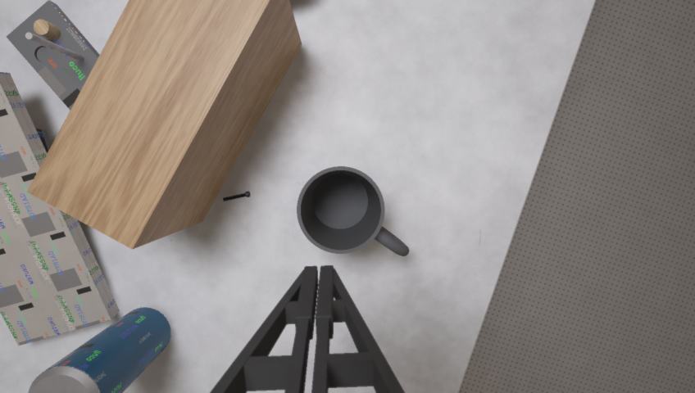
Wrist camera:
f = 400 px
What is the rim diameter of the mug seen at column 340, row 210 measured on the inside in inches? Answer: 2.6 inches
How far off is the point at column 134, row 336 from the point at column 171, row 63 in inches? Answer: 9.7 inches
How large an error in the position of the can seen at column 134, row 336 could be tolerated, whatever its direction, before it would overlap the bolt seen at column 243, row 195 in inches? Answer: 5.3 inches
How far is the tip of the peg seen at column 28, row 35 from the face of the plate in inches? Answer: 2.6 inches
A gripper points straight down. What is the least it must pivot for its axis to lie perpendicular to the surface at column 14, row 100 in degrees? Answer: 90 degrees
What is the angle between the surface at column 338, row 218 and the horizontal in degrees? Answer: 0 degrees
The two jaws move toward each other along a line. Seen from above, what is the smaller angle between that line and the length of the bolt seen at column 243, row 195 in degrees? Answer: 10 degrees
